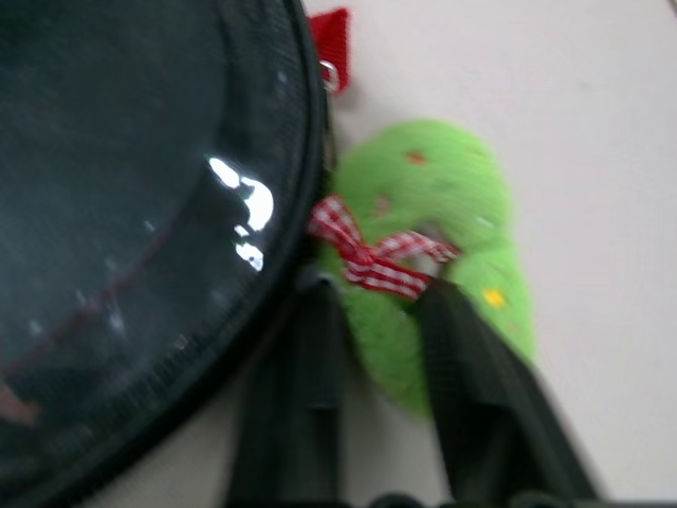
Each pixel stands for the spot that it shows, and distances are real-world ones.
**Measure how far the spot at (307, 213) and the spot at (295, 231) are from each other.**
0.5 centimeters

**What distance separates the spot at (307, 213) from the camera?**
9.2 centimeters

**Length of the straight line joining the spot at (526, 385) and the spot at (121, 291)?**
8.2 centimeters

